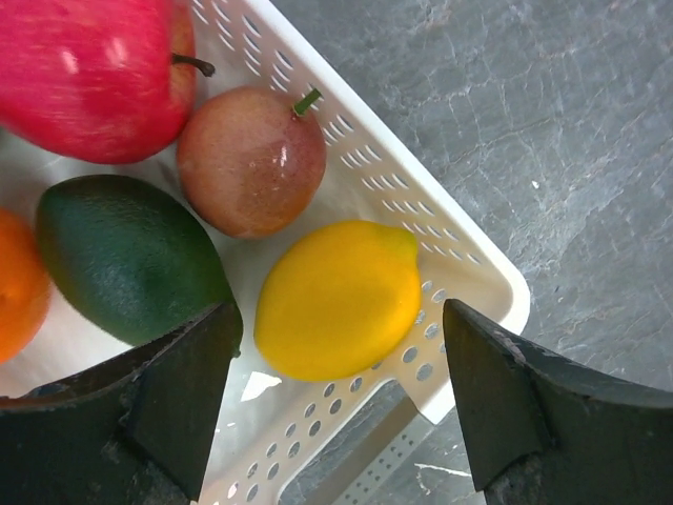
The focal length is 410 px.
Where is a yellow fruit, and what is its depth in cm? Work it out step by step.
Location: (340, 299)
Endpoints: (260, 300), (420, 300)
Apparent span = 420 − 260 = 160 px
Physical span ≈ 6.9 cm
Depth = focal length × physical span ÷ apparent span = 410 × 6.9 ÷ 160 = 17.7 cm
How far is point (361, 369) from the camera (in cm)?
17.4
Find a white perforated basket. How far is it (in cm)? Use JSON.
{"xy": [269, 433], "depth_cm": 23.0}
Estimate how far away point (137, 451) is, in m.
0.076
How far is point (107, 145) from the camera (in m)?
0.144
